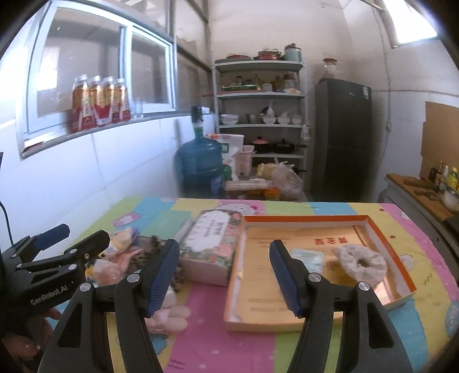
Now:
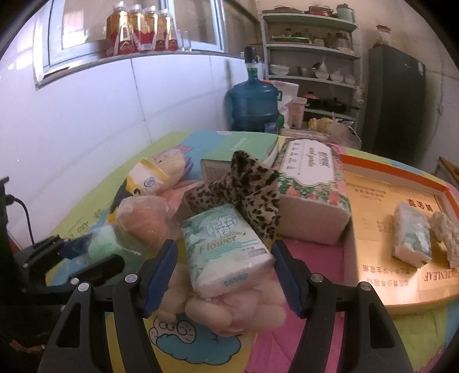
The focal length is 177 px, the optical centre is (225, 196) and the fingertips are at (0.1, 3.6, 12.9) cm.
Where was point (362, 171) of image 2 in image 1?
[268, 225]
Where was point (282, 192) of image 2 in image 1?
[181, 257]
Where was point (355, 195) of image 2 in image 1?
[256, 247]
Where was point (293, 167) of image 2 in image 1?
[193, 239]
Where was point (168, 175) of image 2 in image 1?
[120, 244]
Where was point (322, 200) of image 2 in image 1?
[205, 260]
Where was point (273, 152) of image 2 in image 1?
[184, 226]
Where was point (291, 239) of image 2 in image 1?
[199, 283]
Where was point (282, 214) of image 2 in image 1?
[184, 269]
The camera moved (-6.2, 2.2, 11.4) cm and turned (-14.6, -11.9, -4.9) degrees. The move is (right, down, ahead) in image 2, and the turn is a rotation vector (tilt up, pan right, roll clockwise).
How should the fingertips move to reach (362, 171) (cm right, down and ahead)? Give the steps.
Match in image 1: (268, 225)
Lens distortion: too large to triangulate
Depth ≈ 22.3 cm
Right of the camera ≈ 22.2 cm
Down from the camera ≈ -4.1 cm
Offset = (right, down, depth) - fingertips = (22.2, -4.1, 22.3) - (0.1, 3.6, 12.9) = (22.1, -7.7, 9.4) cm
Would closing now pinch that exact spot? no
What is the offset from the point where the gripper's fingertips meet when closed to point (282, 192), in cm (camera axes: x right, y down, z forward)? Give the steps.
Match in image 1: (181, 257)
Lens distortion: too large to triangulate
Depth ≈ 14.1 cm
Right of the camera ≈ 4.7 cm
Down from the camera ≈ -0.3 cm
Offset = (right, down, depth) - fingertips = (4.7, -0.3, 14.1) - (0.1, 3.6, 12.9) = (4.6, -3.9, 1.2) cm
Would closing now pinch that exact spot? no
